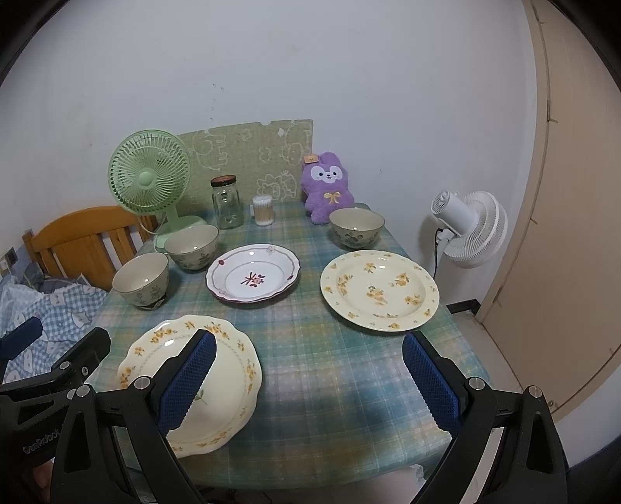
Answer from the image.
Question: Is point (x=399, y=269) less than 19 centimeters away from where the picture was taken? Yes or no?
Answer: No.

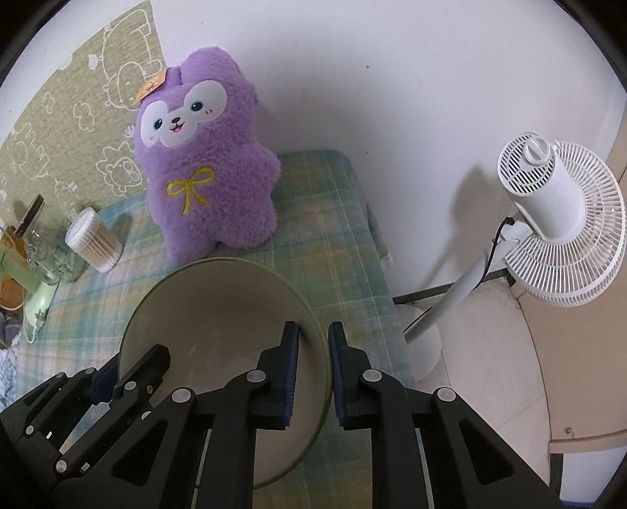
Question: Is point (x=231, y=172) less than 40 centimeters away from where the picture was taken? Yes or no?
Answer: Yes.

